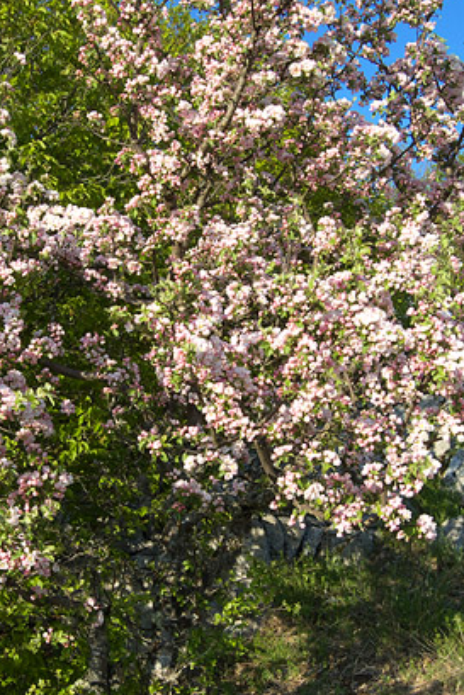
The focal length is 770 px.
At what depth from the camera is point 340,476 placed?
5692 mm

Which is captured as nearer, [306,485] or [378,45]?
[306,485]

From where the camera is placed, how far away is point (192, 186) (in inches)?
289

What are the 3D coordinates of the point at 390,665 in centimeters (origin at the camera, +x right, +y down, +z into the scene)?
(180, 362, 857)

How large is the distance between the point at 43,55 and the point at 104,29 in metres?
3.36

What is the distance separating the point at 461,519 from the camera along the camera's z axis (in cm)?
1128

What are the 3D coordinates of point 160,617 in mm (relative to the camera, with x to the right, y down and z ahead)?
(-687, 2610, 7206)

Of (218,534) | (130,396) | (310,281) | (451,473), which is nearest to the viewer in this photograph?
(310,281)

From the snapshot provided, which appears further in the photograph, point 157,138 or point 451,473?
point 451,473

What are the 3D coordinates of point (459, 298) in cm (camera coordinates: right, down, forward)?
(170, -36, 592)

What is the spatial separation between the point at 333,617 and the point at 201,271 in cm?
558

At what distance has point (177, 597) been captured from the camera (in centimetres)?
693

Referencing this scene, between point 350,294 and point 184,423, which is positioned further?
point 184,423

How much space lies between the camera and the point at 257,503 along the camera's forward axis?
7027mm

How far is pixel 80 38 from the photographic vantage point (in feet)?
33.8

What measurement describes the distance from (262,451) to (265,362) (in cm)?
75

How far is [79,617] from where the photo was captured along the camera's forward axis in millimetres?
6743

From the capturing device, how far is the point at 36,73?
35.9 ft

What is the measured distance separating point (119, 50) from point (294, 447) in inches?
166

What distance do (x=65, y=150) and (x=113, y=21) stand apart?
2477 mm

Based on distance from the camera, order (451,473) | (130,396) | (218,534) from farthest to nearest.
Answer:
(451,473), (218,534), (130,396)

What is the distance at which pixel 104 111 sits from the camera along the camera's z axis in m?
10.8

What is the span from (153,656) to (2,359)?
356 cm
